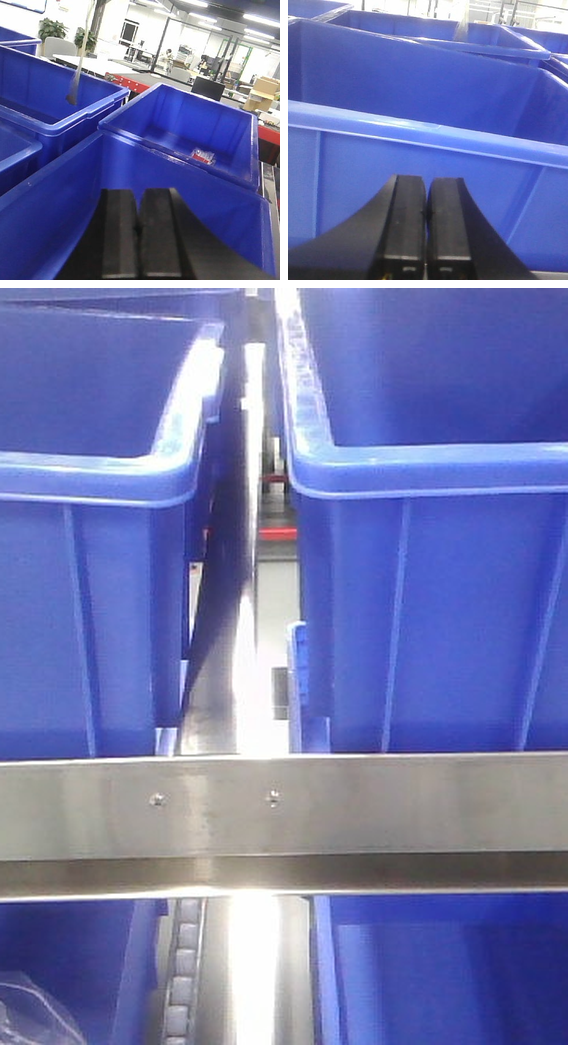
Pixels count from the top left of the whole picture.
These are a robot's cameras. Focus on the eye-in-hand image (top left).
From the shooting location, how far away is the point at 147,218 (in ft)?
0.319

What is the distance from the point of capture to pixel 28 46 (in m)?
1.163

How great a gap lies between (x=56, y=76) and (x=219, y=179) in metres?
0.610

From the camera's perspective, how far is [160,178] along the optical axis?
23.01 inches

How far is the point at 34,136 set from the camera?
487 millimetres

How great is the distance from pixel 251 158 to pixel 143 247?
0.632m

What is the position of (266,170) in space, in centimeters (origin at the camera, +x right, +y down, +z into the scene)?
(44.5, 10.5, 102.6)

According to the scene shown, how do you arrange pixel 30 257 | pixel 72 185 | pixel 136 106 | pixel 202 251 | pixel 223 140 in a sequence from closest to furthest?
pixel 202 251
pixel 30 257
pixel 72 185
pixel 136 106
pixel 223 140

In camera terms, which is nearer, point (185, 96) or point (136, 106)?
point (136, 106)

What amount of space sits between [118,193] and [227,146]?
3.222 feet

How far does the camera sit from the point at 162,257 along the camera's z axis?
0.261 ft

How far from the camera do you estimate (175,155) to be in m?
0.575

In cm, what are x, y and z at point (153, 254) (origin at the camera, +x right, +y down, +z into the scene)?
(0.4, 3.1, 8.1)

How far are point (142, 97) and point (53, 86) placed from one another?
29.1 cm

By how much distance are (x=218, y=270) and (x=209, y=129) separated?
3.367 ft

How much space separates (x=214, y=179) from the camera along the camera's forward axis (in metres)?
0.551

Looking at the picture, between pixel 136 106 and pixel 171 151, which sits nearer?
pixel 171 151

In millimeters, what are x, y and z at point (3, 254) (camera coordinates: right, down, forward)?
(-171, 143, 368)

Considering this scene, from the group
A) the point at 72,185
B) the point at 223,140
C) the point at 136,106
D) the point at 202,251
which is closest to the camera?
the point at 202,251

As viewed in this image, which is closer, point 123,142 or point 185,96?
point 123,142

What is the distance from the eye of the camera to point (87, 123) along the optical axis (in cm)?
61.8

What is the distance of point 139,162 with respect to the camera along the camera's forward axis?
593 mm

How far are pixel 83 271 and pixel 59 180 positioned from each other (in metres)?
0.409
